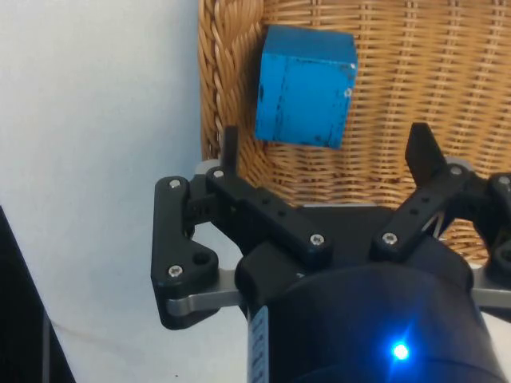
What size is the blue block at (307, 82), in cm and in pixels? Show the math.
True size ≈ 6.6 cm
Opposite edges: (300, 144), (313, 30)
Size in the image = √((313 - 300)² + (144 - 30)²) = 115 px
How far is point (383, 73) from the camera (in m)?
0.302
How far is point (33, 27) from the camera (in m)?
0.311
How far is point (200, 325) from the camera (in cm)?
48.7
